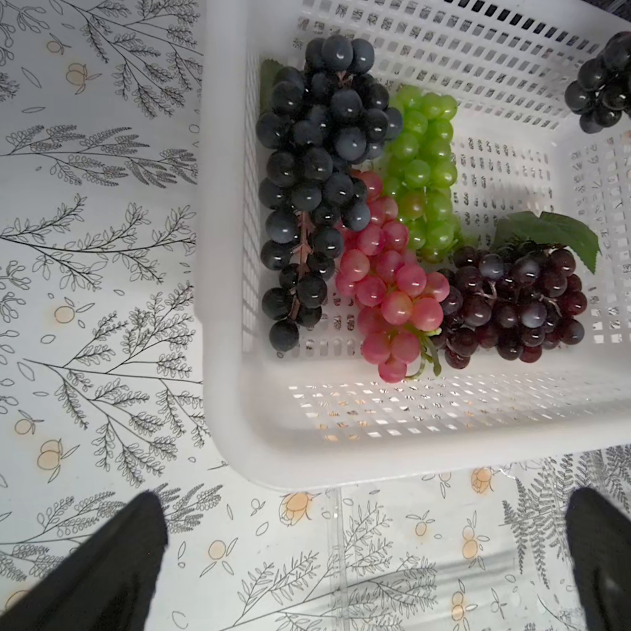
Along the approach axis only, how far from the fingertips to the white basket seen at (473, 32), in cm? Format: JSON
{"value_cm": 26.0}
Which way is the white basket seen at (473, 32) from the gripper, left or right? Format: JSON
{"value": "right"}
